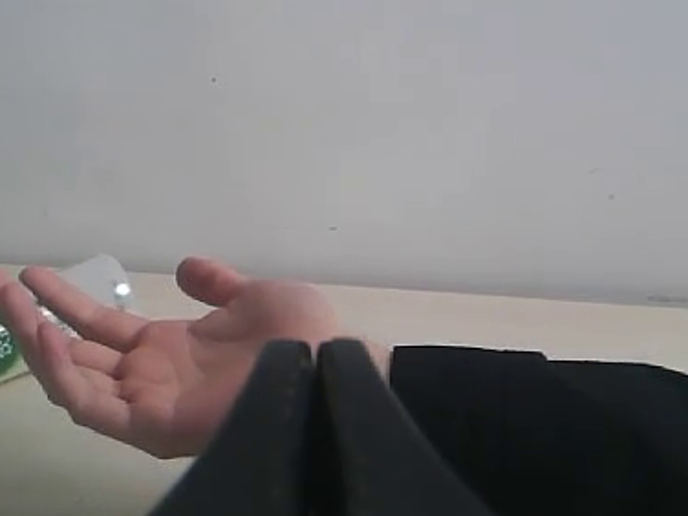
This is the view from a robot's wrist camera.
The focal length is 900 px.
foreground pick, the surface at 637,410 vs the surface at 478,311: The surface at 637,410
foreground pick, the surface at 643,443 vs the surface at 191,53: The surface at 643,443
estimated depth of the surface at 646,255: 70.0 cm
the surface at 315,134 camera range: 68.7 cm
